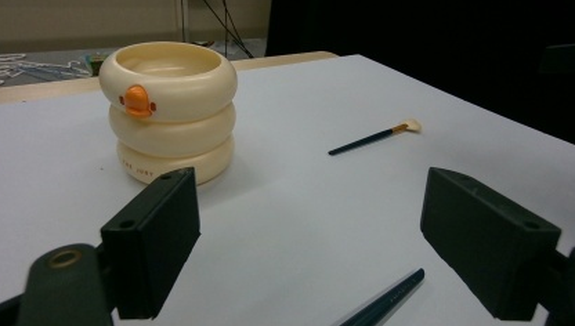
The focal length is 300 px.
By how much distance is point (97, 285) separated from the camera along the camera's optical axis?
0.051m

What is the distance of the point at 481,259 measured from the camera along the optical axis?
0.250 feet

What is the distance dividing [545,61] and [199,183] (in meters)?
0.335

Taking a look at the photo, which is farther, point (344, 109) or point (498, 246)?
point (344, 109)

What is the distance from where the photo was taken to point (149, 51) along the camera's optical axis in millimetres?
259

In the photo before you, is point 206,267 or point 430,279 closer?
point 206,267

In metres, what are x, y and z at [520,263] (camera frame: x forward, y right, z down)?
(0.066, 0.052, 0.022)

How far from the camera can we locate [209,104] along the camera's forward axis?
22.1 cm

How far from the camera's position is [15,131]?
11.16 inches

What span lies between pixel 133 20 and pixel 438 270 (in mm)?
1656

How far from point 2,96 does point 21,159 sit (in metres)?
0.180

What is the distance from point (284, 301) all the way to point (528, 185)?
12.85 inches

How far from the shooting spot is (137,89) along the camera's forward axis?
198 millimetres

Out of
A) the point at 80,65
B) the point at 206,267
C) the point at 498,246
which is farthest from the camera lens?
the point at 80,65

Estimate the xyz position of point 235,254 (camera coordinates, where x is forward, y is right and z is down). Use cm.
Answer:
(21.2, -3.7, 6.5)

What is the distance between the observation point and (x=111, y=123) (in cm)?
23.1

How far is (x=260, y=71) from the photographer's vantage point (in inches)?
20.28

